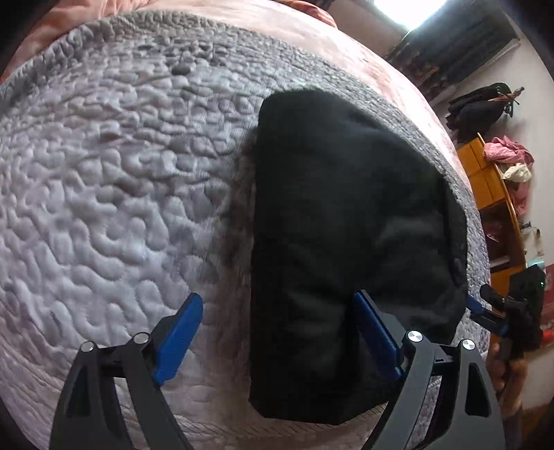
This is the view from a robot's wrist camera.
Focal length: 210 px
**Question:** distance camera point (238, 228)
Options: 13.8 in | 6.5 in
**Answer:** 6.5 in

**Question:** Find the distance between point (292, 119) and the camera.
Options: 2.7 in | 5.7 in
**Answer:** 5.7 in

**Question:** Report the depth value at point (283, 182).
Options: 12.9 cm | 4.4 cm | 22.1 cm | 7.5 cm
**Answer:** 12.9 cm

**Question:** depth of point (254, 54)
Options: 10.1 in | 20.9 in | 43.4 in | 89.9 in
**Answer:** 10.1 in

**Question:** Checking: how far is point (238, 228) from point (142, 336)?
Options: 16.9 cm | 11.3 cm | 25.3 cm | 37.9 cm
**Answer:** 11.3 cm

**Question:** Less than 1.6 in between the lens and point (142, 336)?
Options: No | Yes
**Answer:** No

